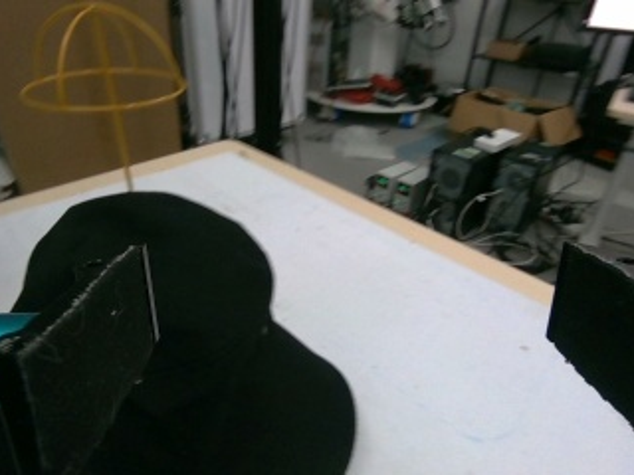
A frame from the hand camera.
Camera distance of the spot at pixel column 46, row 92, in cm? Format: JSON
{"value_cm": 172.0}

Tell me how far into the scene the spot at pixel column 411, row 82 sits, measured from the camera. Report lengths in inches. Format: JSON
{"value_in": 128.5}

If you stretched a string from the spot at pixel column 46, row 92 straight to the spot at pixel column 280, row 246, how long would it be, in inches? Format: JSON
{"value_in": 67.3}

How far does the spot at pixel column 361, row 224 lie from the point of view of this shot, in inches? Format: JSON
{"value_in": 23.0}

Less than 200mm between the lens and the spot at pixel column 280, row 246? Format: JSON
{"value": false}

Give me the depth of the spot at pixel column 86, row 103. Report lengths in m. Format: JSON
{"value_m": 1.826}

